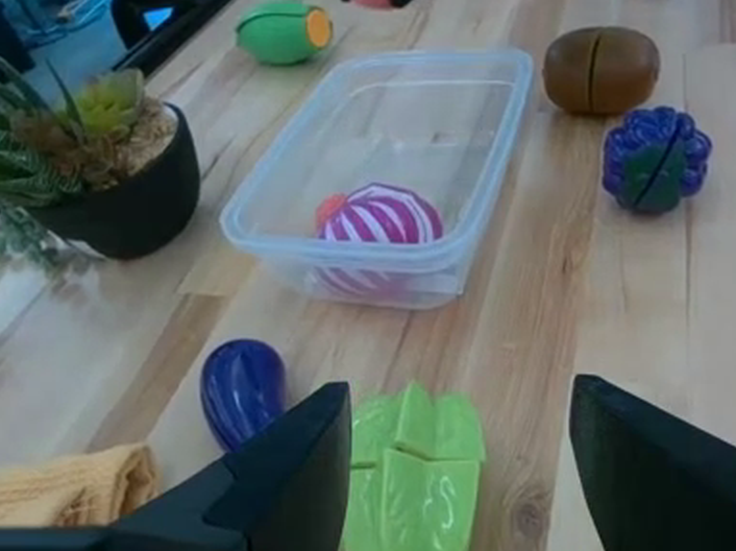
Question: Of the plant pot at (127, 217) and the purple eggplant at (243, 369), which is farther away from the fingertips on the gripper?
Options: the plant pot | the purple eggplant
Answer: the plant pot

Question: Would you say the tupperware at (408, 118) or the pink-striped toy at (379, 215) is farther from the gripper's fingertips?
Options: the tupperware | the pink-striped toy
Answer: the tupperware

